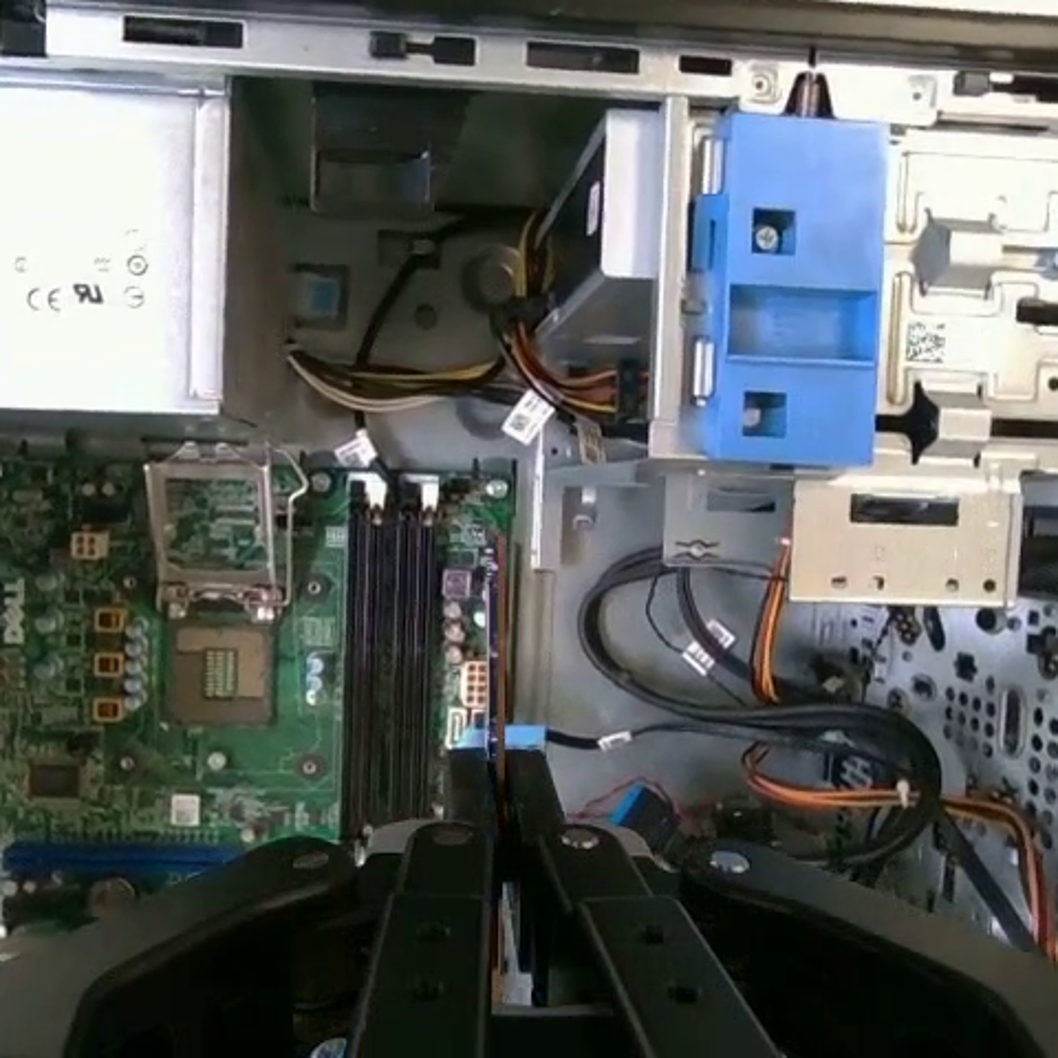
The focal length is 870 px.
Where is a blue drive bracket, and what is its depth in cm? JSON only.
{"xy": [790, 232], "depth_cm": 20.7}
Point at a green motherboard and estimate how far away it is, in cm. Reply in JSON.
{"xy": [137, 726], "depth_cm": 35.7}
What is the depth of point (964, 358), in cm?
21.8
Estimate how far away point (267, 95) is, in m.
0.22
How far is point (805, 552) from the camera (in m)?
0.22
